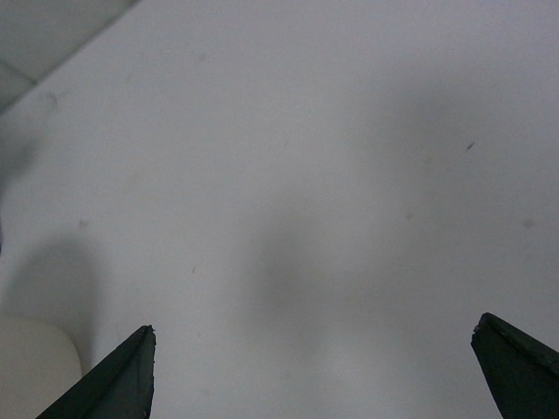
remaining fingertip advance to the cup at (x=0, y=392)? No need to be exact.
Estimated 0.05m.
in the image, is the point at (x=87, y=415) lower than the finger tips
Yes.
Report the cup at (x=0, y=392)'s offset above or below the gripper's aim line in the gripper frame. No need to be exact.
Shift 0.08m down.
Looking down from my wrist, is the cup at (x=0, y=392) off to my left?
yes
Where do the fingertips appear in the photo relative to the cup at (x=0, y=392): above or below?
In the photo, the fingertips are above the cup at (x=0, y=392).
